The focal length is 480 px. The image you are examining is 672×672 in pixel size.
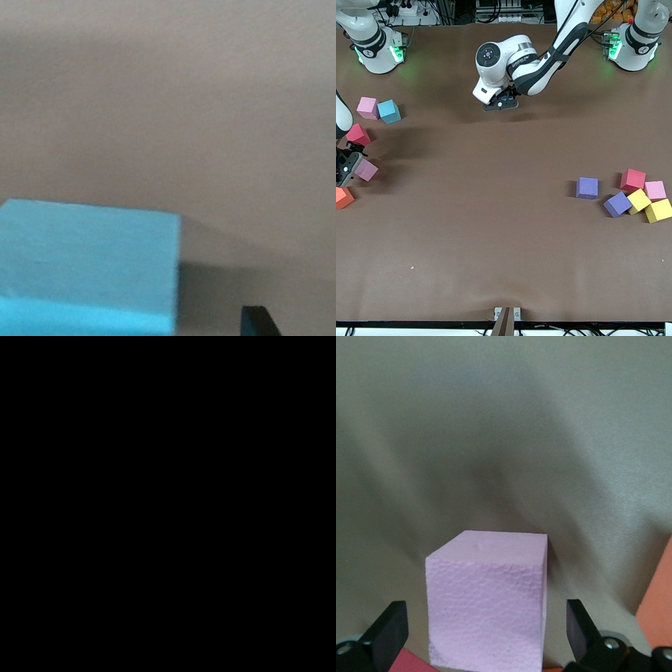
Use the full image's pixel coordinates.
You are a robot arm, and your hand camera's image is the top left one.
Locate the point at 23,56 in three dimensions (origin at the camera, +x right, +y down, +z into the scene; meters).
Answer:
(-0.046, -0.036, 0.149)

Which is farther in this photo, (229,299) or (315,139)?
(229,299)

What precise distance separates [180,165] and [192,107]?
0.02 m

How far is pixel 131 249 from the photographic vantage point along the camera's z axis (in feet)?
0.46

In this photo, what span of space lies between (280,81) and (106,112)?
56mm

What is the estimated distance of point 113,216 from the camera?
0.520 feet

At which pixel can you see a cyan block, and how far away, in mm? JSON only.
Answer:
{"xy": [65, 268], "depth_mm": 126}

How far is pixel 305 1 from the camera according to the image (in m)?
0.14

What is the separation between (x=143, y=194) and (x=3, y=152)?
0.05 meters

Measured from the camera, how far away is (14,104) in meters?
0.15

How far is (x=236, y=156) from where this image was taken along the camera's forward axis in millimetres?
159

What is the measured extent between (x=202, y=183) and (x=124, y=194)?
2.7cm

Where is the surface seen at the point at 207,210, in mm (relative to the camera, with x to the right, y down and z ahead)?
(13, 14, 166)

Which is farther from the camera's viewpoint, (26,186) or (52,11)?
(26,186)

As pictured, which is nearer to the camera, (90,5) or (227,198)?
(90,5)

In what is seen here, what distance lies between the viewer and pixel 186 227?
0.17 m

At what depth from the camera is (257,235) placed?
0.551ft

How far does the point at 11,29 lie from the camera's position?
14.6 cm
